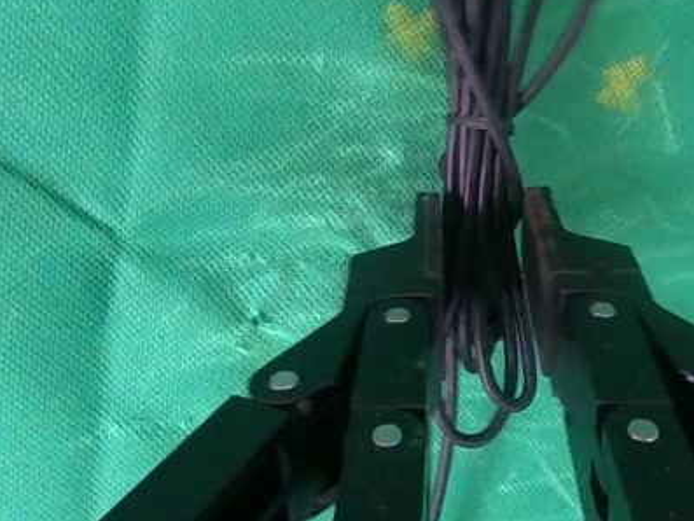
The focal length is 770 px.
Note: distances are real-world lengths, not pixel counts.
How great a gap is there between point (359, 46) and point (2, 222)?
81mm

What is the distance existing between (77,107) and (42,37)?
15mm

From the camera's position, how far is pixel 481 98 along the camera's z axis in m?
0.139

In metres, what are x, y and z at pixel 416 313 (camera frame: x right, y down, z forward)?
(0.011, 0.008, 0.112)

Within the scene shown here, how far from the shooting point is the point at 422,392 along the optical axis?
0.095 metres

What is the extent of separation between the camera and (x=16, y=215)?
0.162 meters

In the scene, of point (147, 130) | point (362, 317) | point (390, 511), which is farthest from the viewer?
point (147, 130)

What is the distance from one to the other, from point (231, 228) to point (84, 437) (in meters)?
0.057

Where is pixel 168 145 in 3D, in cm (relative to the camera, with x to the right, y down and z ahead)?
(-3.6, -2.4, 16.3)

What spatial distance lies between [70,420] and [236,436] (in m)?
0.097

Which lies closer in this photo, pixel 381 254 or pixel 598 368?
pixel 598 368

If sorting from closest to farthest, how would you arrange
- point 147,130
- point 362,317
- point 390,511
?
point 390,511 < point 362,317 < point 147,130

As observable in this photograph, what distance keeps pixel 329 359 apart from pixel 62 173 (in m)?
0.084

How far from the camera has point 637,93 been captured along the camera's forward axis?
0.580ft

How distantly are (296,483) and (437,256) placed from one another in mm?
45

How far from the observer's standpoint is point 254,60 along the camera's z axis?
0.161m

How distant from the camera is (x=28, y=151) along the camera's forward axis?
6.25 inches

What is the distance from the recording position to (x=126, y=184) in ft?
0.536

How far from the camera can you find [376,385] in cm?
9.7

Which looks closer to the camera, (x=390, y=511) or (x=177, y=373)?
(x=390, y=511)

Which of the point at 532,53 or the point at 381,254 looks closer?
the point at 381,254

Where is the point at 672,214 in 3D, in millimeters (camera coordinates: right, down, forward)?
(84, -12, 188)

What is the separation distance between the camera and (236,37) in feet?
0.520
